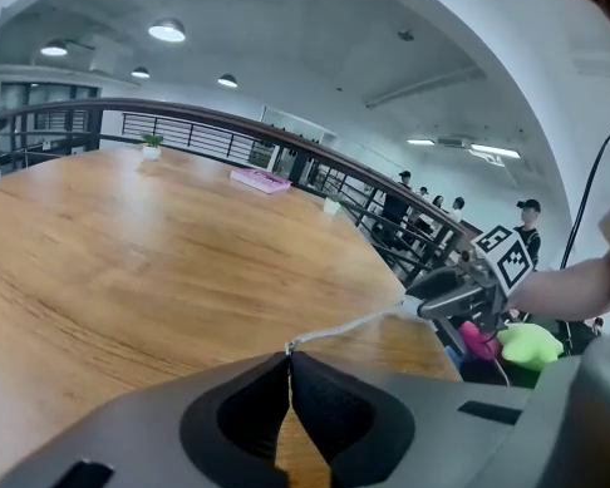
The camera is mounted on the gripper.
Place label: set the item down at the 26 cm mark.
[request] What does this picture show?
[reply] A wide-angle view from a gripper over a wooden table, with a second gripper at the right, a white strand between them, and people standing beyond a dark railing.
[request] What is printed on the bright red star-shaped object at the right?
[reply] The star-shaped object is yellow-green, not red.
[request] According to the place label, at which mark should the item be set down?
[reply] The item should be set down at the 26 cm mark.
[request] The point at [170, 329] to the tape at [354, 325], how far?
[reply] 0.202 m
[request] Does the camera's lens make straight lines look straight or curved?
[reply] Curved, like a fisheye
